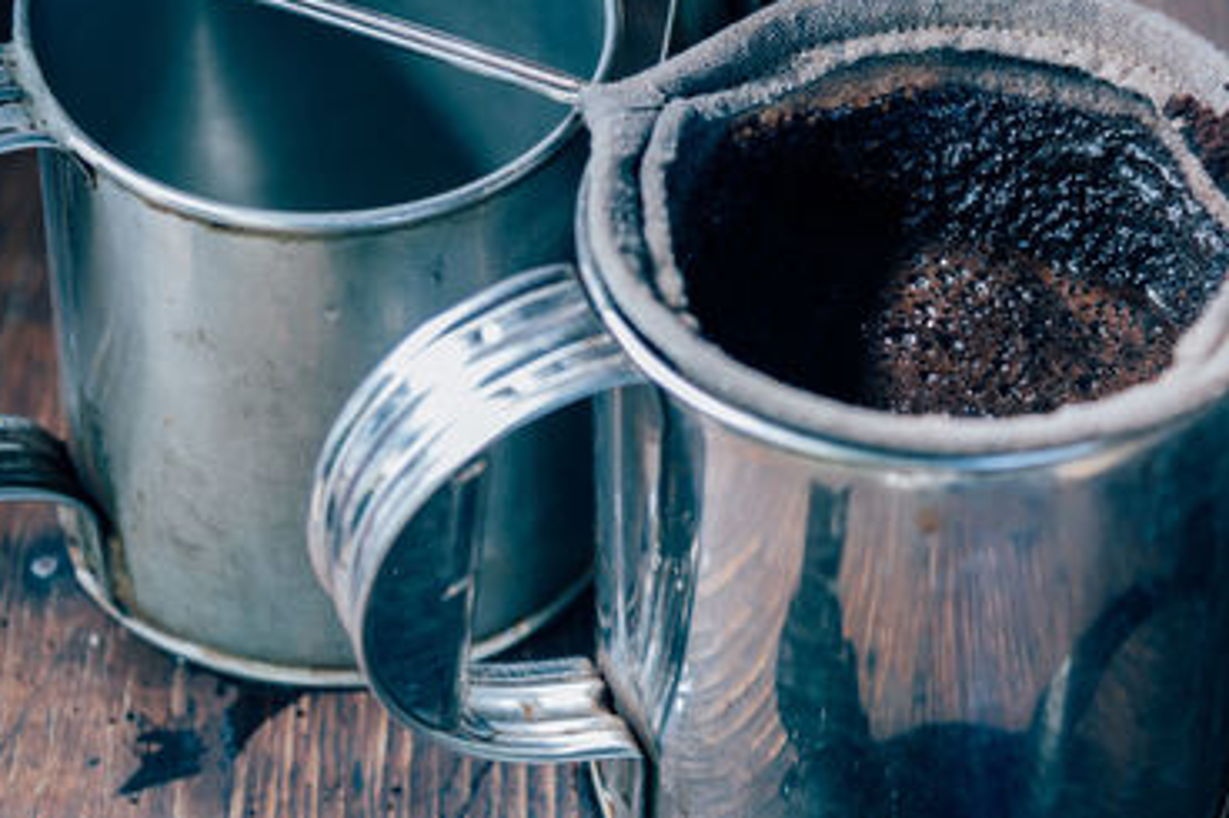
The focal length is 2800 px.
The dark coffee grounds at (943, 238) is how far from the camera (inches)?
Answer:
18.0 inches
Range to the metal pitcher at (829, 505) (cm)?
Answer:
38.7 centimetres
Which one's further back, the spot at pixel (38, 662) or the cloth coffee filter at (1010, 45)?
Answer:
the spot at pixel (38, 662)
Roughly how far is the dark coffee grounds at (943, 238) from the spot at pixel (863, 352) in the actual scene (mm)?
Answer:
24 millimetres
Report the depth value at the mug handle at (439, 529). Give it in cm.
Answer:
42.2 centimetres
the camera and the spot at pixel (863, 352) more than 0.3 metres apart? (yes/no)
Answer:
yes
